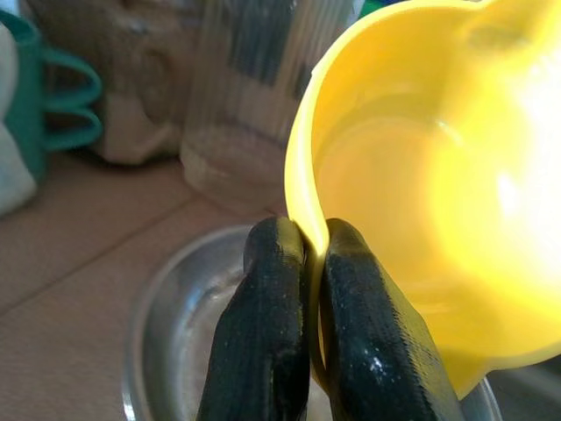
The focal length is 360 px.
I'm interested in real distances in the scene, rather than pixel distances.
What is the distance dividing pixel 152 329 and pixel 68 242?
0.079 m

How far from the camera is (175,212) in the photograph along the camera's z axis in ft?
0.798

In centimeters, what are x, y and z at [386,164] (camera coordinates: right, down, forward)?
(4.4, -2.0, 15.1)

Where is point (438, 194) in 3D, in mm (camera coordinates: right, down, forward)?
(68, -7, 153)

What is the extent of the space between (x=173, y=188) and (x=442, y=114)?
18.9cm

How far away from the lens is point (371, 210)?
0.480 ft

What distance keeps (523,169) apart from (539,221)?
0.022 m

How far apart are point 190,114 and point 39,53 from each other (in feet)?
0.302

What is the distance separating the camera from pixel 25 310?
0.158m

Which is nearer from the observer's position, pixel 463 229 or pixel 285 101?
pixel 463 229

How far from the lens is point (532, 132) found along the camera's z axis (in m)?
0.142

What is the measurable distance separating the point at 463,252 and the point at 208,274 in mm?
129

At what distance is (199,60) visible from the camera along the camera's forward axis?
222mm

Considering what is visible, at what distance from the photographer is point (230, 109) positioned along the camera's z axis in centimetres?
23.5

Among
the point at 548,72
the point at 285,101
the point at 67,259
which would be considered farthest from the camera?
the point at 285,101

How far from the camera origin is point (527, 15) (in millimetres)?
128

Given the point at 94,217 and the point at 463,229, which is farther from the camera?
the point at 94,217

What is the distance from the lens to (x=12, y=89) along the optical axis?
156 mm

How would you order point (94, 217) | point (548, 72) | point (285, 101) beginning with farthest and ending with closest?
point (285, 101) → point (94, 217) → point (548, 72)

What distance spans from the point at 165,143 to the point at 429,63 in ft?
0.609

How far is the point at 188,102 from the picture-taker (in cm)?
24.1

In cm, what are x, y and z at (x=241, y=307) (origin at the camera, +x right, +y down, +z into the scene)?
(-0.7, 1.7, 6.1)

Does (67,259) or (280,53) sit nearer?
(67,259)
